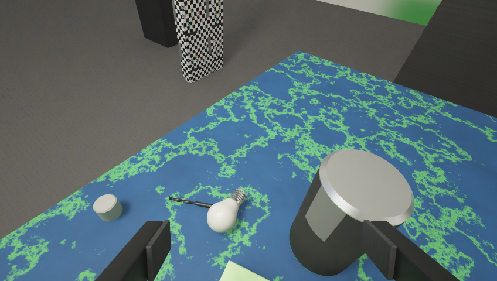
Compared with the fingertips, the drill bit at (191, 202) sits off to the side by 0.08 m left.
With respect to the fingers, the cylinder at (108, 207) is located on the left.
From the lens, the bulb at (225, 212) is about 0.23 m away.
